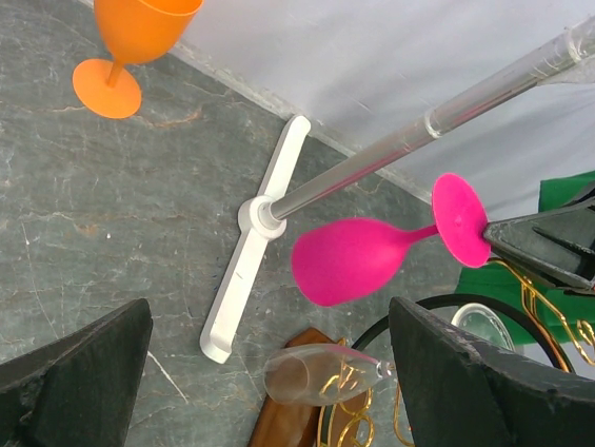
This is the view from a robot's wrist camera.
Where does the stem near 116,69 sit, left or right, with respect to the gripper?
left
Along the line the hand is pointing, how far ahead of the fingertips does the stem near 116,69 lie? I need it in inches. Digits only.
13.6
